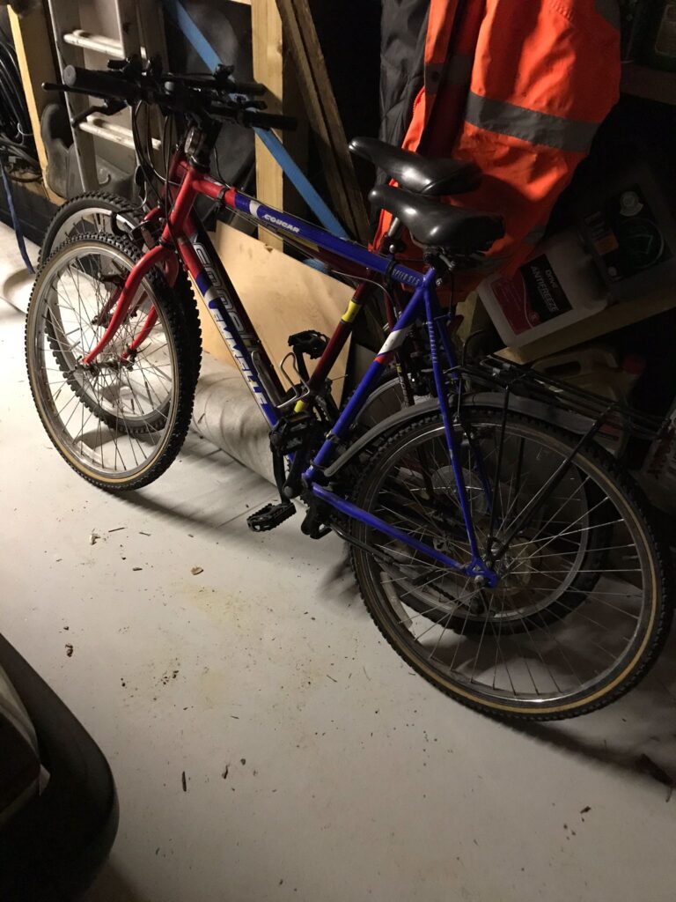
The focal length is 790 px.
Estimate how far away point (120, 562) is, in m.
1.57
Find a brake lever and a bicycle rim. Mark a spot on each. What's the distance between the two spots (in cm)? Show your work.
Brake lever: pixel (99, 108), depth ≈ 142.0 cm
Bicycle rim: pixel (541, 581), depth ≈ 149.1 cm
Offset in the image plane ≈ 119.1 cm
Depth offset = 149.1 - 142.0 = 7.1 cm
Straight-line distance = √(offset in the image plane² + depth offset²) = √(119.1² + 7.1²) = 119.3 cm
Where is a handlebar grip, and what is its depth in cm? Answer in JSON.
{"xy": [100, 84], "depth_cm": 125.9}
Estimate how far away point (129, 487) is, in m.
1.68
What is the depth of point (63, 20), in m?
1.89
